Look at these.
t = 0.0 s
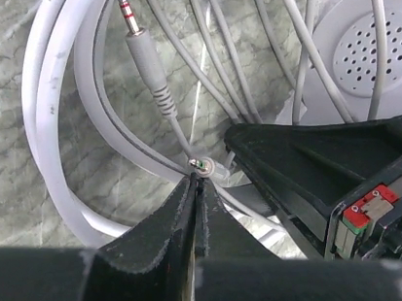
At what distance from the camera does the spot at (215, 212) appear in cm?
about 10.6 cm
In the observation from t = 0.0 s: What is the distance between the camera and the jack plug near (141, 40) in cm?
about 15.3 cm
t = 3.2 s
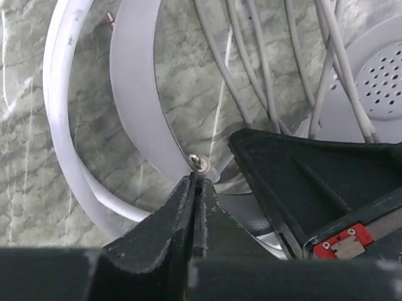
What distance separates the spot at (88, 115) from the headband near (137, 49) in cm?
about 4.8 cm
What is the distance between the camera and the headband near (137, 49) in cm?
about 13.9 cm
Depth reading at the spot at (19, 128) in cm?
about 15.8 cm
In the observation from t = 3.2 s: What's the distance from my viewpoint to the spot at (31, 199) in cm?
about 16.8 cm
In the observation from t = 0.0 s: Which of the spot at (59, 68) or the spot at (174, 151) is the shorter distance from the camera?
the spot at (59, 68)
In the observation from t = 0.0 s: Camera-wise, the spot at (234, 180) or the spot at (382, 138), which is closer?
the spot at (382, 138)
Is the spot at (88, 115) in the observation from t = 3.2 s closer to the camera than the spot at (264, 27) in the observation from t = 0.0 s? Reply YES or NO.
YES
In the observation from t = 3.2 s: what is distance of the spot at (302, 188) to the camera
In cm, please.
about 16.7 cm
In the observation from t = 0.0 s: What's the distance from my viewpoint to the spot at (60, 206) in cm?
about 14.6 cm
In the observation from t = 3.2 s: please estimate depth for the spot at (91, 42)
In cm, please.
about 16.3 cm
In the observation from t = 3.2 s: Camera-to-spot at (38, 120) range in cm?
about 16.0 cm
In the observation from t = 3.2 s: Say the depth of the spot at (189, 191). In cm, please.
about 12.9 cm
